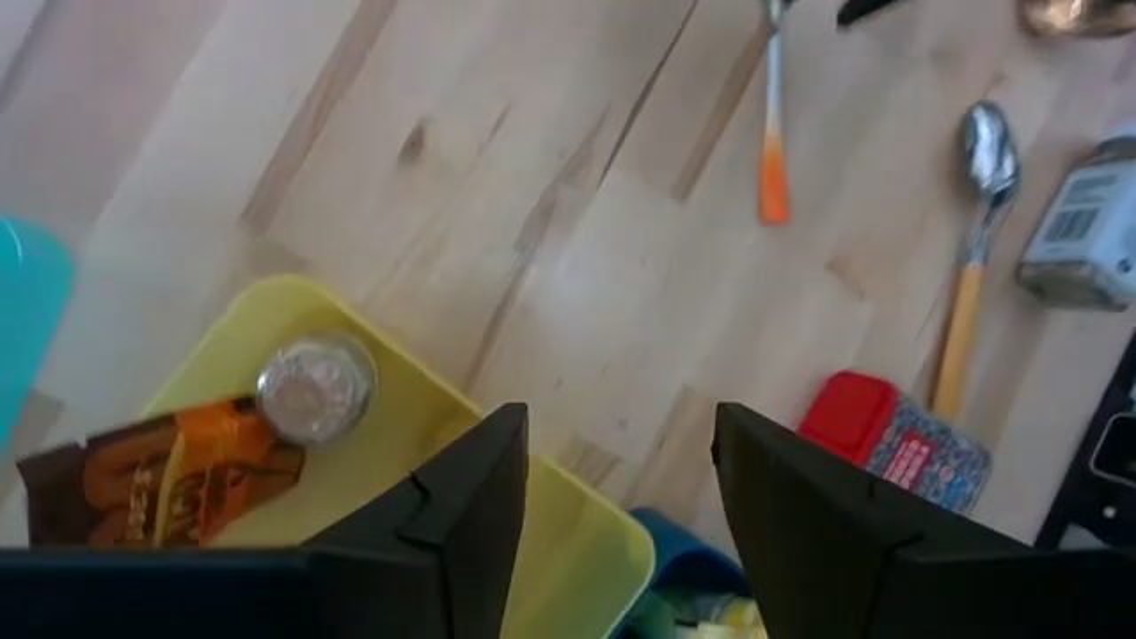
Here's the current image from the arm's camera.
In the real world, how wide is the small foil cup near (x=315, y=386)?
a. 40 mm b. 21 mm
a.

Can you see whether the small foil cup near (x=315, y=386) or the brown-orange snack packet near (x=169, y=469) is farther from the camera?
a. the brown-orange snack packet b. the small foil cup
b.

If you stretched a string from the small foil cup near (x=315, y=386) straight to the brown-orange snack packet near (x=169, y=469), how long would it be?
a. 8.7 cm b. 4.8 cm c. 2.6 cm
b.

